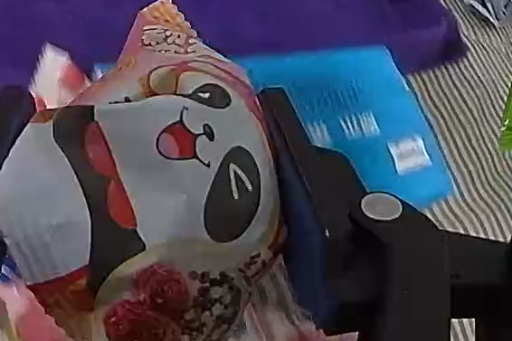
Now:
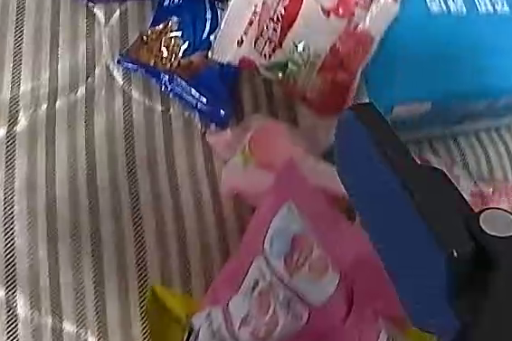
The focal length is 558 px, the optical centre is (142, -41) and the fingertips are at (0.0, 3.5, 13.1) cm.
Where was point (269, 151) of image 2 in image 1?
[35, 333]
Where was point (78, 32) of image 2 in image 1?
out of view
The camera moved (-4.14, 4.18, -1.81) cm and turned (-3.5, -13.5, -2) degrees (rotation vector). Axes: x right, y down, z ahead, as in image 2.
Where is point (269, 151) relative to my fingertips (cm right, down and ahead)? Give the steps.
Match in image 1: (35, 333)
Lens distortion: too large to triangulate
Depth ≈ 16.7 cm
Right of the camera ≈ 4.0 cm
Down from the camera ≈ 6.1 cm
Offset = (right, down, depth) − fingertips = (4.0, 6.1, 16.7) − (0.0, 3.5, 13.1) = (4.0, 2.6, 3.6) cm
Between the fingers? no
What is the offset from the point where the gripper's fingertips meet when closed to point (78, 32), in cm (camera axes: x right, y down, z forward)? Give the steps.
Match in image 1: out of view, so can't triangulate
Depth ≈ 24.5 cm
Right of the camera = (x − centre x) × depth ÷ focal length = (78 − 142) × 24.5 ÷ 558 = -2.8 cm
Down from the camera = (y − centre y) × depth ÷ focal length = (32 − (-41)) × 24.5 ÷ 558 = 3.2 cm
Offset = (right, down, depth) − fingertips = (-2.8, 3.2, 24.5) − (0.0, 3.5, 13.1) = (-2.8, -0.3, 11.4) cm
Between the fingers? no
